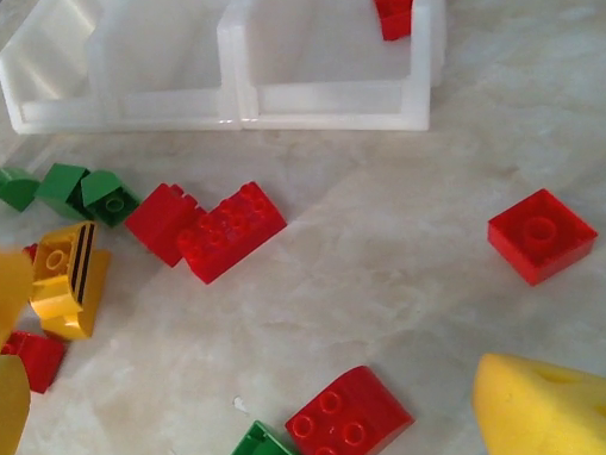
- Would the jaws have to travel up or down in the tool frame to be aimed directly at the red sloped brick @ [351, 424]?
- down
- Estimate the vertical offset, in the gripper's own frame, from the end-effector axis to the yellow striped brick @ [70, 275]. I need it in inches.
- down 3.7 inches
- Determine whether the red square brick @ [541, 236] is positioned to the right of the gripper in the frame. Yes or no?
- yes
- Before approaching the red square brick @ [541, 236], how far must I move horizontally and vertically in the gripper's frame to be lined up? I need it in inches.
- right 5.3 inches / down 1.4 inches
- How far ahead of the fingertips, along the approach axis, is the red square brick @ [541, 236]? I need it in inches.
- 4.6 inches
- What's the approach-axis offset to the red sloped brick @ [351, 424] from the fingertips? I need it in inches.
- 2.7 inches
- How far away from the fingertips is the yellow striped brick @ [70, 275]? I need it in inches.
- 8.8 inches
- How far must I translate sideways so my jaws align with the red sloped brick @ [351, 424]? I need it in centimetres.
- right 4.4 centimetres
